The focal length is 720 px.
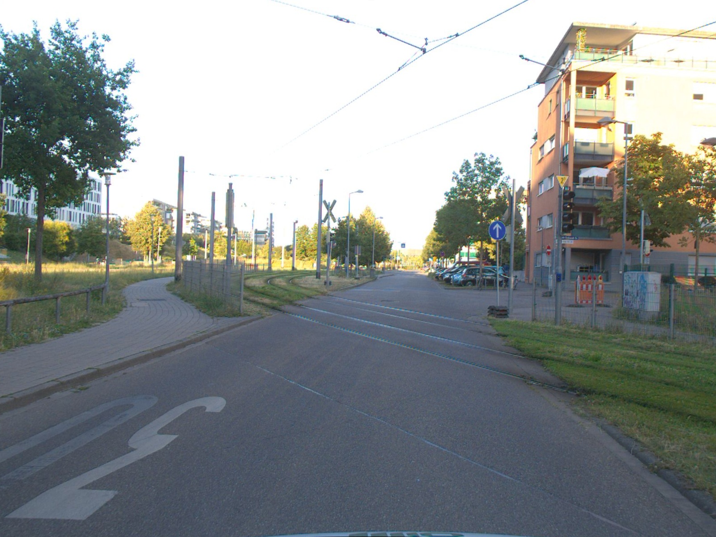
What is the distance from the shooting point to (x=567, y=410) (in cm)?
764

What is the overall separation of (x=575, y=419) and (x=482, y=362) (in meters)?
4.33

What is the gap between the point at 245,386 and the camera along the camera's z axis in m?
9.07

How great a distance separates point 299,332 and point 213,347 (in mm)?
3048

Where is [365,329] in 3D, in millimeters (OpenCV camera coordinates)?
(187, 1355, 16995)

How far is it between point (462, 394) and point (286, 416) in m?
2.41

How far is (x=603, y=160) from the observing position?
4914 cm

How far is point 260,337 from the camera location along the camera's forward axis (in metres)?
14.4

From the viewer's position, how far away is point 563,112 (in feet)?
166

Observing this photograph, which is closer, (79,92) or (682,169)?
(682,169)

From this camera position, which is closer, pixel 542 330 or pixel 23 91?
pixel 542 330

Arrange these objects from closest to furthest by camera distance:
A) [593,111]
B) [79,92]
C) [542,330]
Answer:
[542,330], [79,92], [593,111]

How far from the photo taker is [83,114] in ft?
101

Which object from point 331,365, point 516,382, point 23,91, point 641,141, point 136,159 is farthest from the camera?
point 641,141

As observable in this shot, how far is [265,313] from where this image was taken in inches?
788

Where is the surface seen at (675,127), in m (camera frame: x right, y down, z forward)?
(21.54, -9.13, 48.72)

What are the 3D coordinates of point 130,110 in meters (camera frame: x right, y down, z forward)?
(-9.63, -6.38, 30.71)

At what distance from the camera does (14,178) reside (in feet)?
88.1

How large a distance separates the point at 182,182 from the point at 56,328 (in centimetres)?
2497

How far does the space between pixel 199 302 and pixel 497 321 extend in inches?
376

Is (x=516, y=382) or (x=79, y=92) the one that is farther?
(x=79, y=92)

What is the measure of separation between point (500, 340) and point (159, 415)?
9277mm

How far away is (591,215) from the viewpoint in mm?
52562
